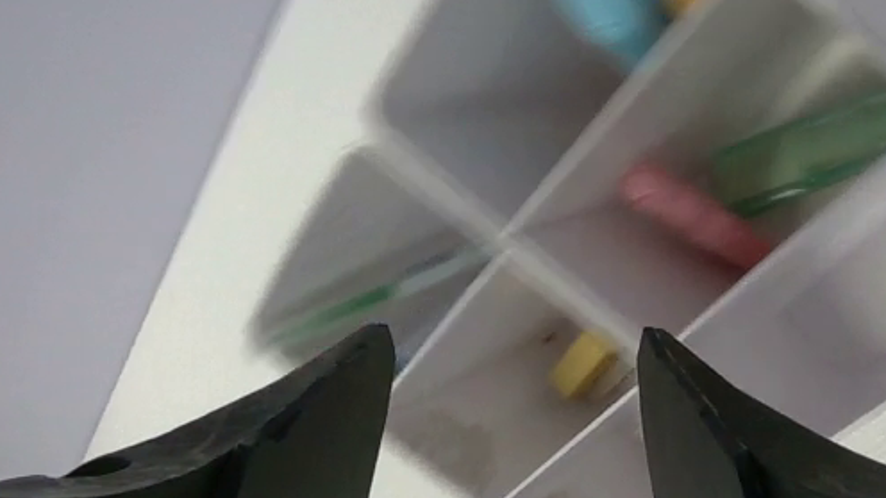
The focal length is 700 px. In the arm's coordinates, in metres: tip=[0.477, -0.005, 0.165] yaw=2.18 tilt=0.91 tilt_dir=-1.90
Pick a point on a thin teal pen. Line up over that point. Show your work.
Thin teal pen: at (372, 300)
Going straight down, the gripper lands at: (715, 269)
Gap right in the picture ~ -0.107 m
Gap up in the picture ~ -0.015 m
Picture right, in the arm's axes = (cos(yaw), sin(yaw)) = (cos(2.18), sin(2.18)) = (-0.572, 0.820)
Picture up, in the arm's axes = (-sin(yaw), cos(yaw)) = (-0.820, -0.572)
Move = gap right * picture right + gap up * picture up = -0.107 * (-0.572, 0.820) + (-0.015) * (-0.820, -0.572) = (0.074, -0.079) m
New position = tip + move = (0.477, -0.005) + (0.074, -0.079) = (0.551, -0.084) m
Length of the move = sqrt(0.074**2 + (-0.079)**2) = 0.108 m
Lined up already (within 0.02 m)? 0.108 >= 0.02, so no
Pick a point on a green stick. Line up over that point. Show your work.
Green stick: at (819, 145)
Going straight down, the gripper lands at: (715, 269)
Gap right in the picture ~ 0.024 m
Gap up in the picture ~ 0.041 m
Picture right, in the arm's axes = (cos(yaw), sin(yaw)) = (cos(2.18), sin(2.18)) = (-0.572, 0.820)
Picture up, in the arm's axes = (-sin(yaw), cos(yaw)) = (-0.820, -0.572)
Move = gap right * picture right + gap up * picture up = 0.024 * (-0.572, 0.820) + 0.041 * (-0.820, -0.572) = (-0.047, -0.004) m
New position = tip + move = (0.477, -0.005) + (-0.047, -0.004) = (0.430, -0.009) m
Length of the move = sqrt((-0.047)**2 + (-0.004)**2) = 0.047 m
Lined up already (within 0.02 m)? 0.047 >= 0.02, so no
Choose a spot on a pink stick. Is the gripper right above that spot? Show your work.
Pink stick: at (693, 216)
Going straight down, the gripper lands at: (715, 269)
Gap right in the picture ~ -0.001 m
Gap up in the picture ~ 0.019 m
Picture right, in the arm's axes = (cos(yaw), sin(yaw)) = (cos(2.18), sin(2.18)) = (-0.572, 0.820)
Picture up, in the arm's axes = (-sin(yaw), cos(yaw)) = (-0.820, -0.572)
Move = gap right * picture right + gap up * picture up = -0.001 * (-0.572, 0.820) + 0.019 * (-0.820, -0.572) = (-0.015, -0.012) m
New position = tip + move = (0.477, -0.005) + (-0.015, -0.012) = (0.462, -0.017) m
Length of the move = sqrt((-0.015)**2 + (-0.012)**2) = 0.019 m
Lined up (within 0.02 m)? 0.019 < 0.02, so yes
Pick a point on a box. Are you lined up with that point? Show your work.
Box: at (881, 315)
Going straight down, the gripper lands at: (715, 269)
Gap right in the picture ~ 0.042 m
Gap up in the picture ~ -0.018 m
Picture right, in the arm's axes = (cos(yaw), sin(yaw)) = (cos(2.18), sin(2.18)) = (-0.572, 0.820)
Picture up, in the arm's axes = (-sin(yaw), cos(yaw)) = (-0.820, -0.572)
Move = gap right * picture right + gap up * picture up = 0.042 * (-0.572, 0.820) + (-0.018) * (-0.820, -0.572) = (-0.009, 0.045) m
New position = tip + move = (0.477, -0.005) + (-0.009, 0.045) = (0.468, 0.040) m
Length of the move = sqrt((-0.009)**2 + 0.045**2) = 0.046 m
Lined up (within 0.02 m)? 0.046 >= 0.02, so no
